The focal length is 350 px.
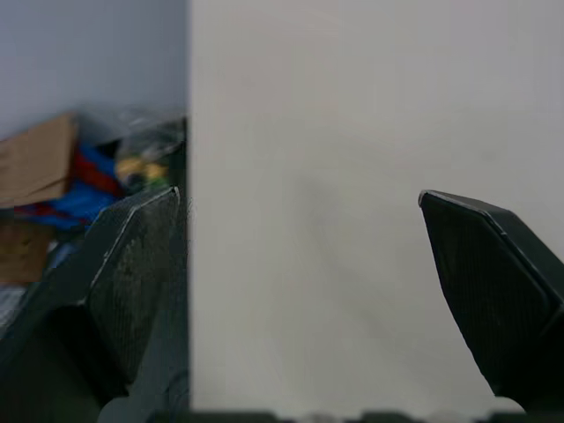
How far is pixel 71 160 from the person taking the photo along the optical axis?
0.887 metres

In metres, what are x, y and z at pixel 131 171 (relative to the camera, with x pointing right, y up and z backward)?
(-0.398, 0.105, -0.905)

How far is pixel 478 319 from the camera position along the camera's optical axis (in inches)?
2.88

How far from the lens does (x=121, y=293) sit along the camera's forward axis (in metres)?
0.063

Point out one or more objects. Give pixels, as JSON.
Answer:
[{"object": "floor", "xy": [167, 330]}]

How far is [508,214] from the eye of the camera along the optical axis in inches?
2.87

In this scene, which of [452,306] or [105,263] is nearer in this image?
[105,263]

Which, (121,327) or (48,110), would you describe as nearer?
(121,327)

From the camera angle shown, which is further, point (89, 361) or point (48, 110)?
point (48, 110)

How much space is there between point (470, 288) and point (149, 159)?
36.50 inches

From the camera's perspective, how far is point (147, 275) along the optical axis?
2.92 inches

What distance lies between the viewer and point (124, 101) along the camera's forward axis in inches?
32.82

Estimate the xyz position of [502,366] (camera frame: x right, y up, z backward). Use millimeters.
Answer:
(42, -30, -66)

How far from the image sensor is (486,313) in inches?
2.77

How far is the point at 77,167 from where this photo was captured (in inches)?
35.38

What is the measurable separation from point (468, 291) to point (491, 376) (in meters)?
0.017

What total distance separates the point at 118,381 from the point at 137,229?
2.9 cm

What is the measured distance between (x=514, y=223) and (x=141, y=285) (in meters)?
0.078
